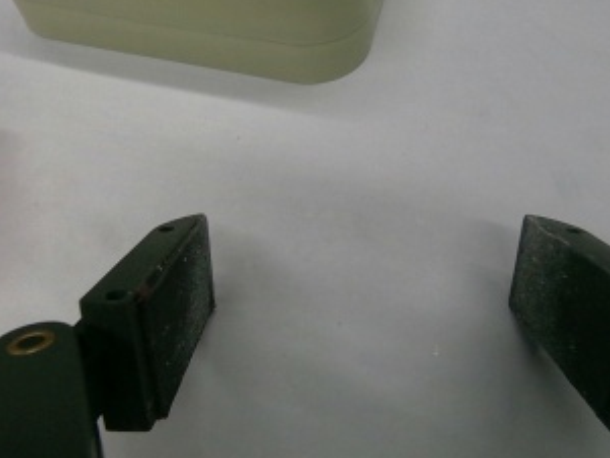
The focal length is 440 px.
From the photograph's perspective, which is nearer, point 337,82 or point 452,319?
point 452,319

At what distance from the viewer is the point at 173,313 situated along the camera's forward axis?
2.89 inches

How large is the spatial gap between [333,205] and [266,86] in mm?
48

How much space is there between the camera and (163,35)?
5.36 inches

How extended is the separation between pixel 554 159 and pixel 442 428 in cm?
8.0

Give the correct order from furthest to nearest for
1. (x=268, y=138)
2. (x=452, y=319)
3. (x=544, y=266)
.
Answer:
1. (x=268, y=138)
2. (x=452, y=319)
3. (x=544, y=266)

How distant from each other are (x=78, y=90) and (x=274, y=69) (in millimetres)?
62

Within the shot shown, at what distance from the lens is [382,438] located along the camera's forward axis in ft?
0.294

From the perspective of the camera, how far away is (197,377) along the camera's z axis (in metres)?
0.097

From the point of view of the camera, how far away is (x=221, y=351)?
3.92 inches

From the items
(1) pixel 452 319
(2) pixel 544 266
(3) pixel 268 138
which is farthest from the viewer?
(3) pixel 268 138

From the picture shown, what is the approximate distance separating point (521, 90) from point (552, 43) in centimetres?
2.6

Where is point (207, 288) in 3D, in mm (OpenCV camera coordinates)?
(-21, 13, 95)

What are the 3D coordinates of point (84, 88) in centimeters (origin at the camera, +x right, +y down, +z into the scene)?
(-6.9, -4.4, 14.0)

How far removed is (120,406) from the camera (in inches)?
2.56

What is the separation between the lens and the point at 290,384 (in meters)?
0.096

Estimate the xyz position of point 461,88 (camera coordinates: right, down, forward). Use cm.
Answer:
(4.8, -4.4, 13.4)

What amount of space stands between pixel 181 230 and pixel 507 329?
0.075 m

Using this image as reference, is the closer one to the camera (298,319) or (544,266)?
(544,266)

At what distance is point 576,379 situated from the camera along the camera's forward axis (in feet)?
0.230

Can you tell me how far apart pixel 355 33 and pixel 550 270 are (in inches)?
3.44

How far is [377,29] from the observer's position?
14.8cm

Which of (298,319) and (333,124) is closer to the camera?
(298,319)
